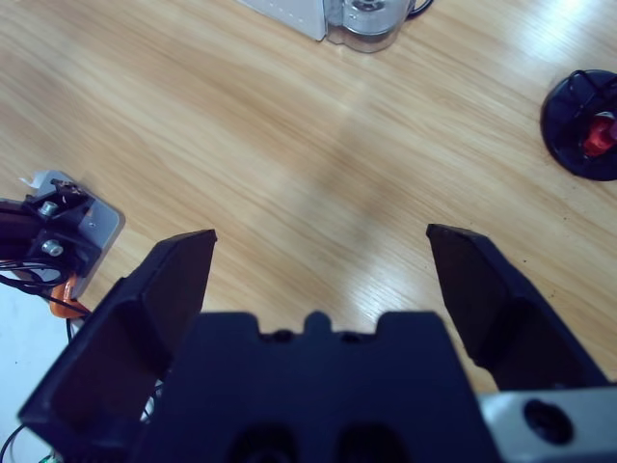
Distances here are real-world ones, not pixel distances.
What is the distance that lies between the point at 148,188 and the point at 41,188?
0.424ft

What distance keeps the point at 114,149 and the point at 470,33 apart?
0.406 metres

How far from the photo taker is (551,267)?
27.4cm

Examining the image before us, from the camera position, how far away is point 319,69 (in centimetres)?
30.4

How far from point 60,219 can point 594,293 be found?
53.6 cm

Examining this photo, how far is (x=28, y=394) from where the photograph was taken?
1.066ft

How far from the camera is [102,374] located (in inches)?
2.43

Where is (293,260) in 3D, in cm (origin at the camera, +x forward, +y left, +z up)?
(29.8, 2.4, -1.7)

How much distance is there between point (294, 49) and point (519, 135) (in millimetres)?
248

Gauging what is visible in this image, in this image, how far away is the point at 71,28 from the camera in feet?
1.106

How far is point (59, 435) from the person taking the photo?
49 millimetres

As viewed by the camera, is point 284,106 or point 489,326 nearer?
point 489,326

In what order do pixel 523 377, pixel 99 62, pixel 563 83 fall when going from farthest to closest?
pixel 99 62
pixel 563 83
pixel 523 377

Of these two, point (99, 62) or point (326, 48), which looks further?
point (99, 62)

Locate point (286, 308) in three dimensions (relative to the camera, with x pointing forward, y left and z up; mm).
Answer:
(297, 31, -66)

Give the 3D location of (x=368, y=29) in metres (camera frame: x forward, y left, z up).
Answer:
(0.270, -0.049, 0.205)

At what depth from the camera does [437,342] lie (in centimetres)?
5.2

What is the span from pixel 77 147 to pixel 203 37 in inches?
7.60

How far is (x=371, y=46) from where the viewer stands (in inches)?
11.46

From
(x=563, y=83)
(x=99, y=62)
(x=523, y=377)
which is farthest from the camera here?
(x=99, y=62)

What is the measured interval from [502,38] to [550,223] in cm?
19.5

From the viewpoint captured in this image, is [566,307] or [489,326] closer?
[489,326]

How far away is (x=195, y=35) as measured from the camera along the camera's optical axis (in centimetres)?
32.0
